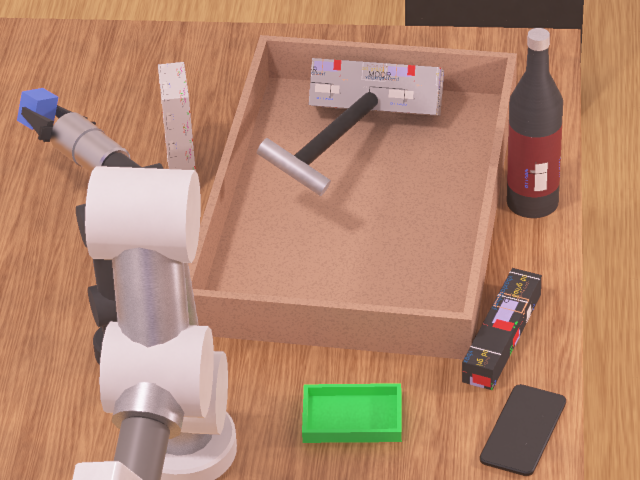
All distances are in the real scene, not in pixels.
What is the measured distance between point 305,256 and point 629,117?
5.389 feet

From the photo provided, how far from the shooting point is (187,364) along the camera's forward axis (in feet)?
8.353

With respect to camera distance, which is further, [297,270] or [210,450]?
[297,270]

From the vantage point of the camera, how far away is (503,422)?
295.4 cm

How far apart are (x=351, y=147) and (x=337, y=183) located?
0.087 meters

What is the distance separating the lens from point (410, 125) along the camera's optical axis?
3441 millimetres

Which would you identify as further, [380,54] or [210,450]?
[380,54]

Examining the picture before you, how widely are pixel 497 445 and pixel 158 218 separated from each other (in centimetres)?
64.1

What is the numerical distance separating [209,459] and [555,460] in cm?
44.6

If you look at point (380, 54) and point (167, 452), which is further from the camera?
point (380, 54)

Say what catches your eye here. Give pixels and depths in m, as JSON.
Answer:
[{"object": "box", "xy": [501, 329], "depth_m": 3.042}, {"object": "hammer", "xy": [316, 146], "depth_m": 3.222}]

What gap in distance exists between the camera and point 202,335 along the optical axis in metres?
2.567

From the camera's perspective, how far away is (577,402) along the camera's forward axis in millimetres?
2988

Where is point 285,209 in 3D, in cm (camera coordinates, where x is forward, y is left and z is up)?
(330.2, 5.1, 4.5)

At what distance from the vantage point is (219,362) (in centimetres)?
283.5

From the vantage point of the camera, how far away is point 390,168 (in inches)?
132.46

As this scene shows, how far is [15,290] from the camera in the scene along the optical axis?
3.193 meters

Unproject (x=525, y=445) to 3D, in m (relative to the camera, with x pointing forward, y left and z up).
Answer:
(2.921, -0.266, -0.266)
